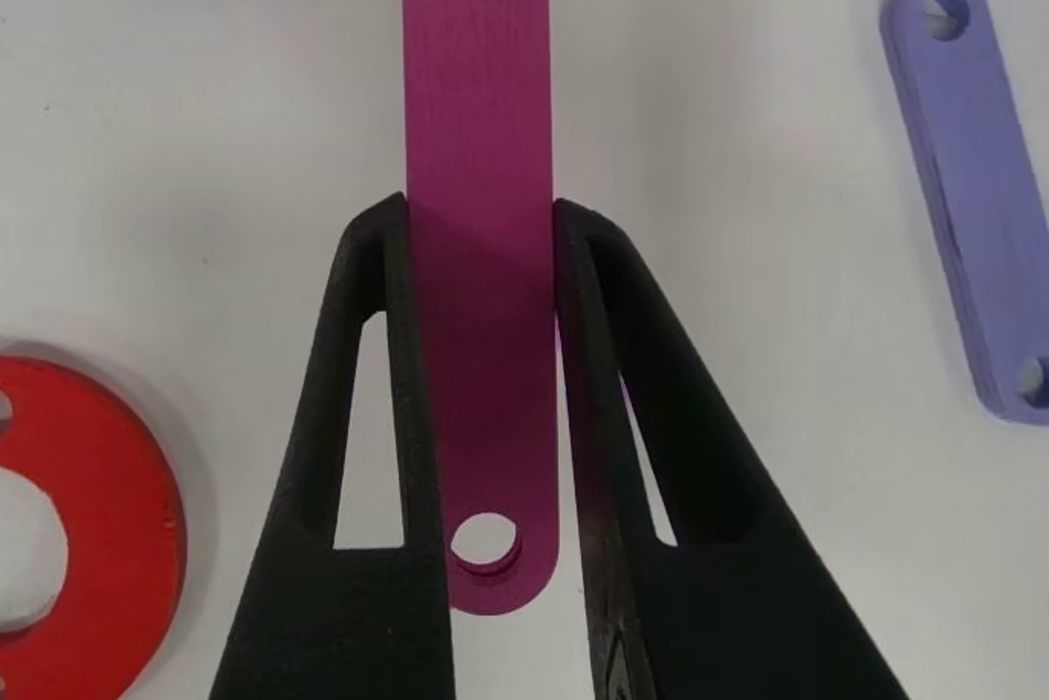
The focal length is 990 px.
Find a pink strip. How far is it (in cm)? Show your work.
Location: (471, 37)
Edges: (405, 174), (550, 171)
Size in pixels = √((550 − 405)² + (174 − 171)²) = 145 px
Actual size ≈ 1.8 cm
Distance from the camera = focal length × actual size / size in pixels = 990 × 1.8 / 145 = 12.3 cm
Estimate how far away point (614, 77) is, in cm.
19.2
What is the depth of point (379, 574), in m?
0.08
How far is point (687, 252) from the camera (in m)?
0.19
